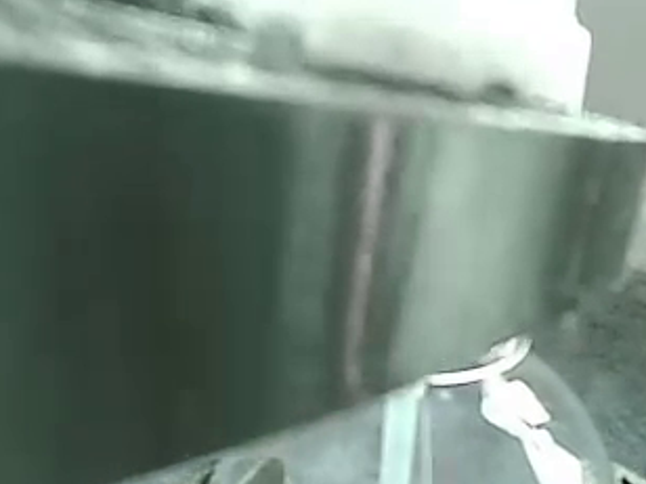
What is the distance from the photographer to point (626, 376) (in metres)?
0.382

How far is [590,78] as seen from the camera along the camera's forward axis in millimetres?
450

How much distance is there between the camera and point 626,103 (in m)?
0.445

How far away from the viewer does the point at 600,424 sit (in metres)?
0.352

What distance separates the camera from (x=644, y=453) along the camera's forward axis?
13.42 inches

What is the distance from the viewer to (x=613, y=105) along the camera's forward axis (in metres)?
0.448

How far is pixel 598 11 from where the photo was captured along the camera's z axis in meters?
0.438
